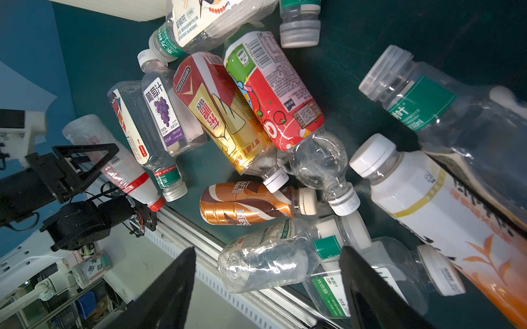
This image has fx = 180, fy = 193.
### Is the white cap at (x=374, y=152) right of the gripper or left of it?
I'd say right.

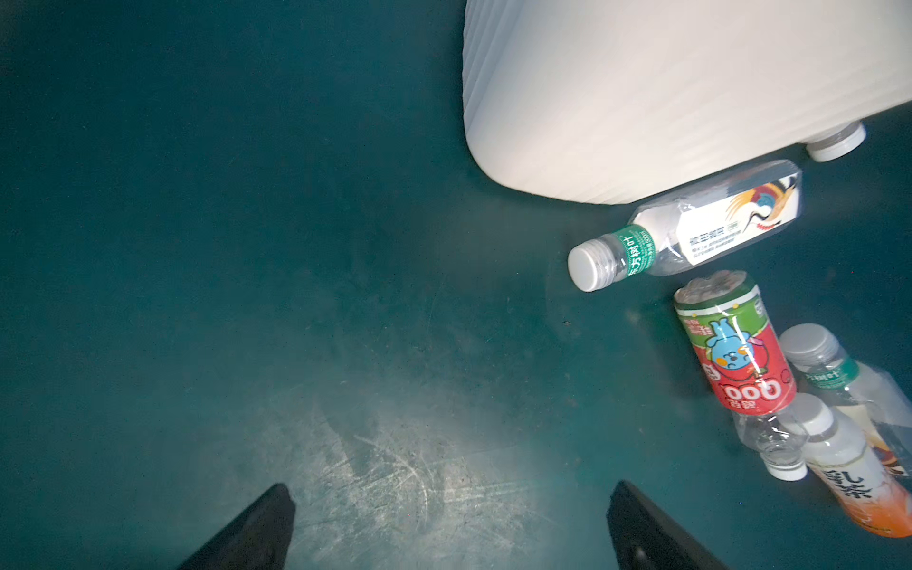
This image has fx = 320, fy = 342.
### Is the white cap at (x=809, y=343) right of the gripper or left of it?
I'd say right.

